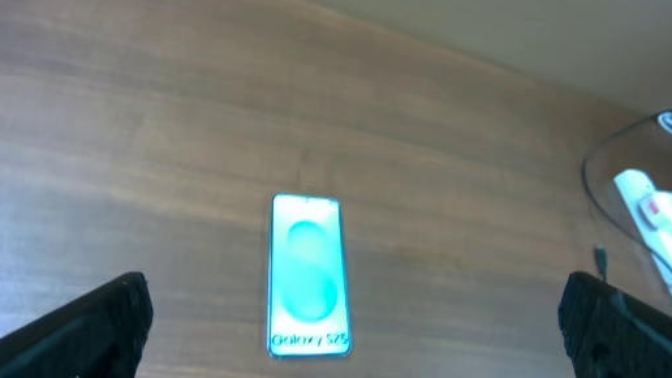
The distance from the fingertips to the phone @ column 308, row 319 is 28.3 centimetres.
